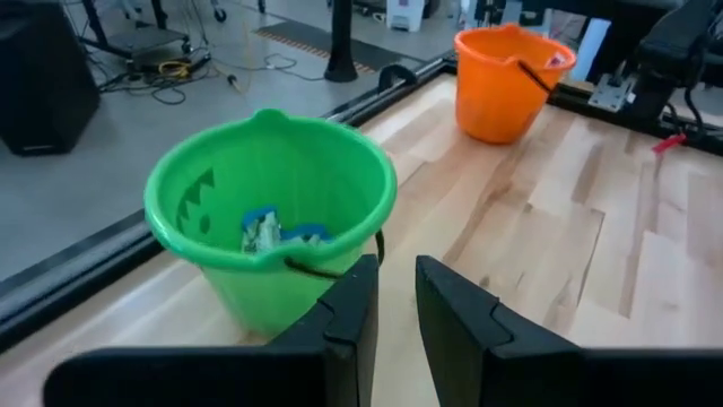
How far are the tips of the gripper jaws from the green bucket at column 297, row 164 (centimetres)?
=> I estimate 22 cm.
